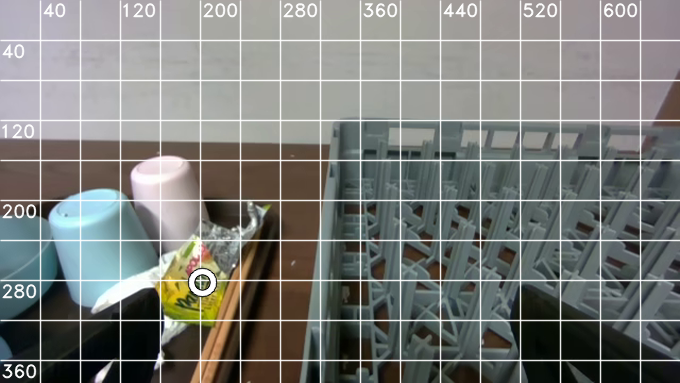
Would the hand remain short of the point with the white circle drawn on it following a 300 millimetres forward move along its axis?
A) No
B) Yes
A) No
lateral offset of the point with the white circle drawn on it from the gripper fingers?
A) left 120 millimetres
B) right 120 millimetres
A) left 120 millimetres
